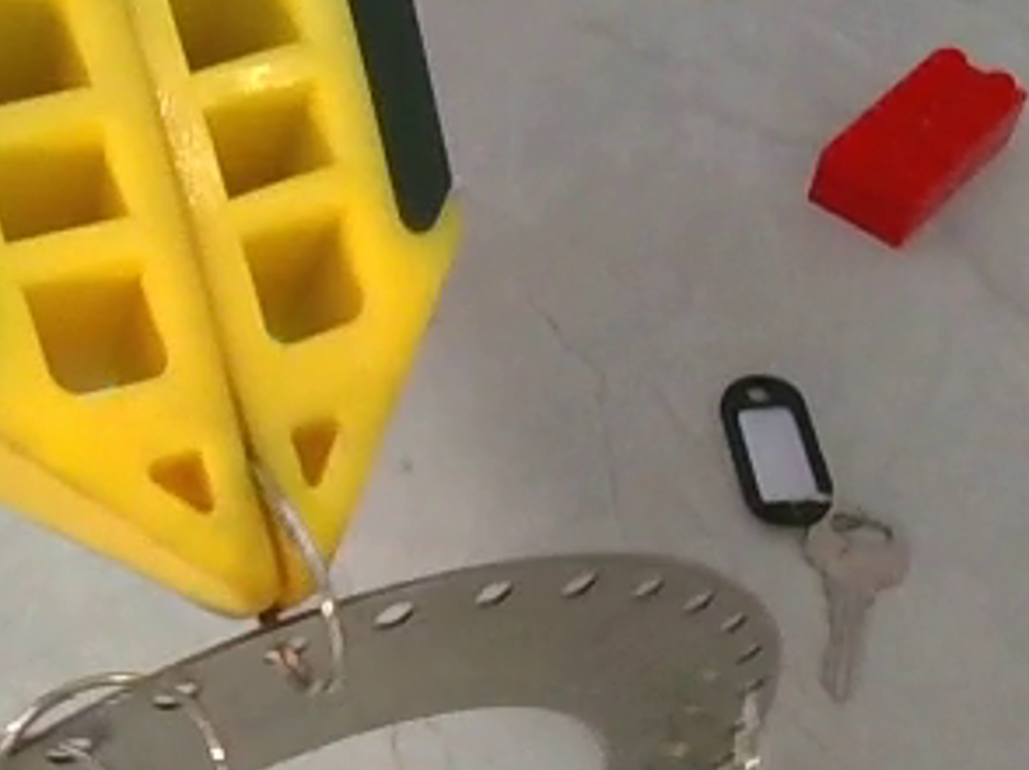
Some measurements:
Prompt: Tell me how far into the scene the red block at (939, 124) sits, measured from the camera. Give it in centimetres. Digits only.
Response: 39.7

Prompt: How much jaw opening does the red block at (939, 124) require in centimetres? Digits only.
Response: 3.6

